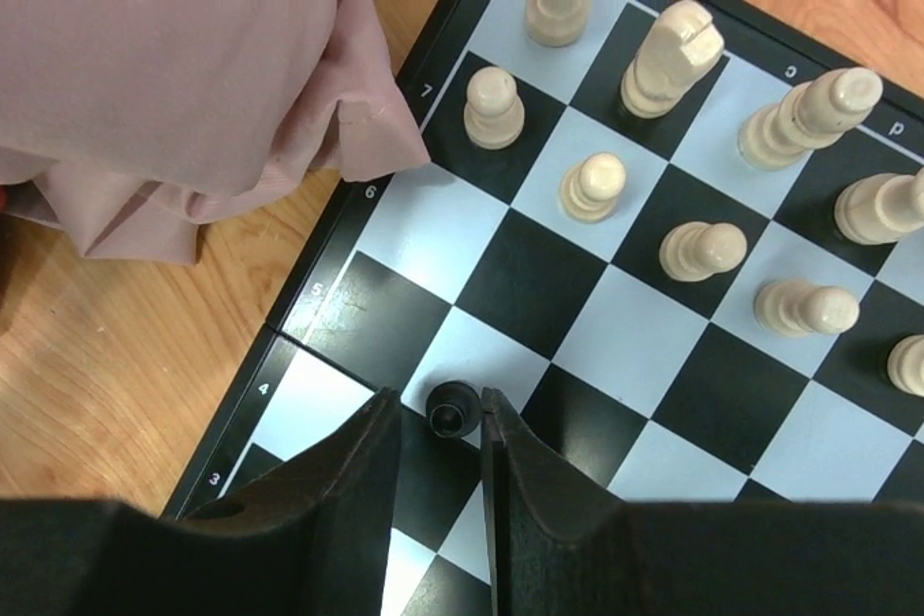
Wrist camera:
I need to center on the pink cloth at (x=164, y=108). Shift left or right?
left
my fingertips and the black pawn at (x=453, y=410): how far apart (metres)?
around 0.012m
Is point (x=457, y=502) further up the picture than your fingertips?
no
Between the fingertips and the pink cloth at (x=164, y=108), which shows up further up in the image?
the pink cloth at (x=164, y=108)
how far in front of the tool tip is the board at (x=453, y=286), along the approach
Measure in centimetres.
around 3.4cm
